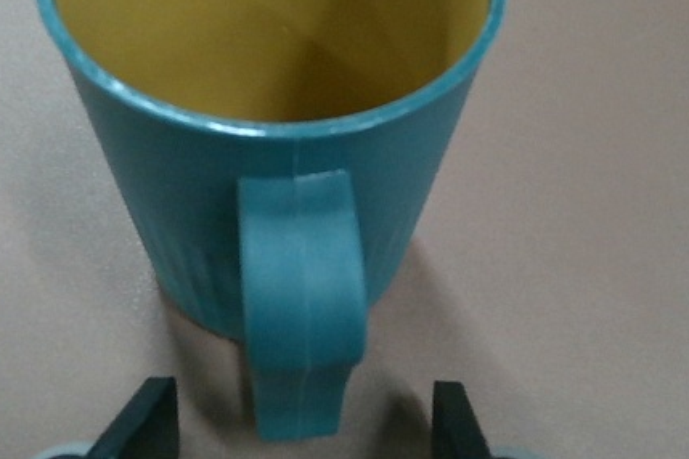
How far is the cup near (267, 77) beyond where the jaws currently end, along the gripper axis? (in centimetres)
~2.4 centimetres

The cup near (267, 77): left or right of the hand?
left

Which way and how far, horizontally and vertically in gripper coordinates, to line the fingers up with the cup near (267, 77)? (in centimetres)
left by 1.2 centimetres, up by 9.5 centimetres

